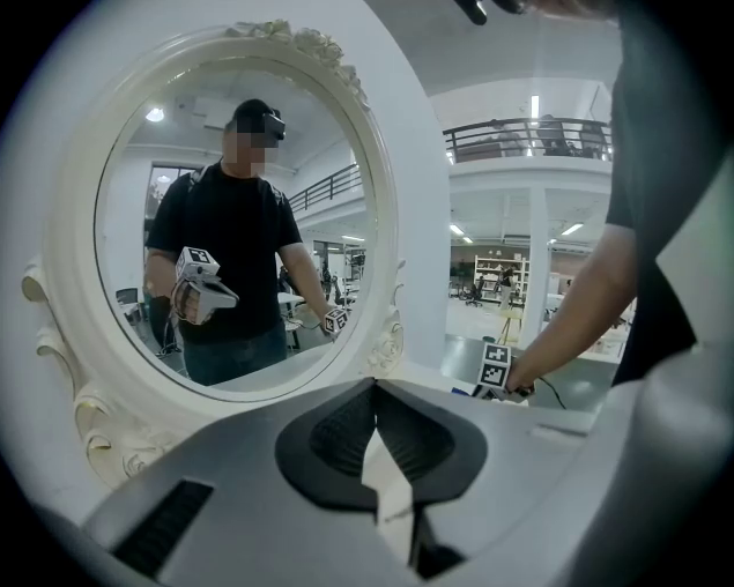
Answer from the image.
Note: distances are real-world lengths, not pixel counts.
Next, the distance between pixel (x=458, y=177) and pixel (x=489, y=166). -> roughly 0.51m
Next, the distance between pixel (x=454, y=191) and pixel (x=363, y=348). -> roughly 3.10m
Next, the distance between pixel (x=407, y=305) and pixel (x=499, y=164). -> roughly 2.93m
